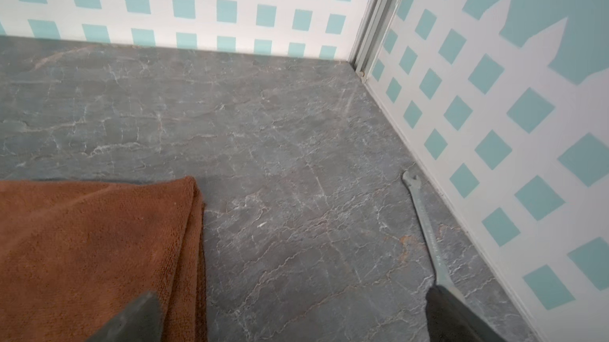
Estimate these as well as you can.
Query: How far apart are the jaw tips and the brown cloth @ 39,256? Roughly is fine. Reply in plain English.
Result: About 0.15 m from the brown cloth @ 39,256.
